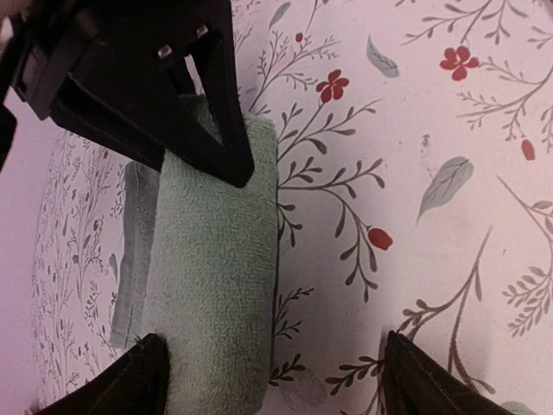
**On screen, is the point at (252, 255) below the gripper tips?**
Nope.

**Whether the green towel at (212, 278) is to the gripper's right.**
Nope

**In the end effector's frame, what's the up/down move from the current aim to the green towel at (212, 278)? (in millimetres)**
A correction of 21 millimeters up.

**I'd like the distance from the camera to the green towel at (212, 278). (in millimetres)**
99 millimeters from the camera.

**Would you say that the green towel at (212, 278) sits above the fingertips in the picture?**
Yep.

